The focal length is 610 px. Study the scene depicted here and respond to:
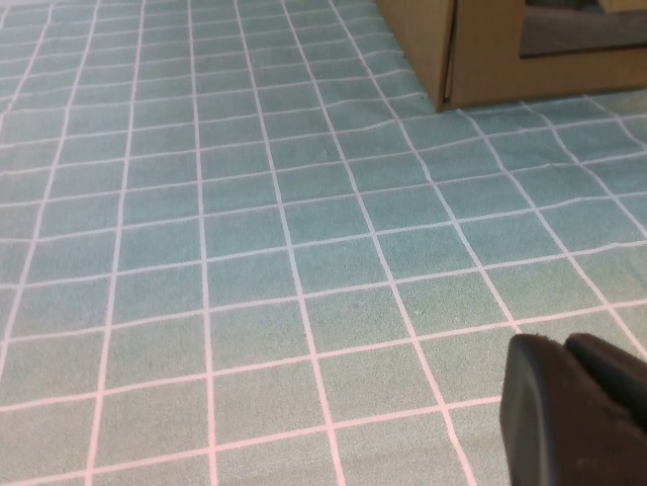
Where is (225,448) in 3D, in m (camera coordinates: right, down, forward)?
(-0.037, 0.074, 0.230)

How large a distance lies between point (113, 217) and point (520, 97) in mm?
259

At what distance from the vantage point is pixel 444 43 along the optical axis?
1.209 ft

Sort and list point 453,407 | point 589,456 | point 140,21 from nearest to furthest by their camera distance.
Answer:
point 589,456
point 453,407
point 140,21

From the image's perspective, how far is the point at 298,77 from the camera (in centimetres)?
45.4

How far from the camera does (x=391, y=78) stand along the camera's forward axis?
0.441 m

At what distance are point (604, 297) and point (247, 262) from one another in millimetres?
166

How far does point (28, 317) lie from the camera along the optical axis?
28.8cm

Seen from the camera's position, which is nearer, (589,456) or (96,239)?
(589,456)

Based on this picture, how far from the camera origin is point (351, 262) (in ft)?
0.987

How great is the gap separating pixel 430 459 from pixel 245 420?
0.071 metres

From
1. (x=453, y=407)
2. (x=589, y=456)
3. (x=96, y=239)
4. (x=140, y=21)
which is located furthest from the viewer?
(x=140, y=21)

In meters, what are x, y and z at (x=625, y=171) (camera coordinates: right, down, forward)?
(0.164, -0.042, 0.340)

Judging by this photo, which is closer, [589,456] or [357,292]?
[589,456]

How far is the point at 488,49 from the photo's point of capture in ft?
1.208

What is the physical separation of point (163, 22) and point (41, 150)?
20.7 centimetres

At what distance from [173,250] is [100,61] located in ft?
0.846

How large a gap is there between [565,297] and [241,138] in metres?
0.221

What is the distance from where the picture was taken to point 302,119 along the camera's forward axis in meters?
0.408

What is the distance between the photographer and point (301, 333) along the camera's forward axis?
0.882 ft

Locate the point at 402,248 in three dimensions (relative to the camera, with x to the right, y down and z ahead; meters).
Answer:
(0.038, 0.000, 0.306)

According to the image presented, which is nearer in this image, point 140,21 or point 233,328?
point 233,328

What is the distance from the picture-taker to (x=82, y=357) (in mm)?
267
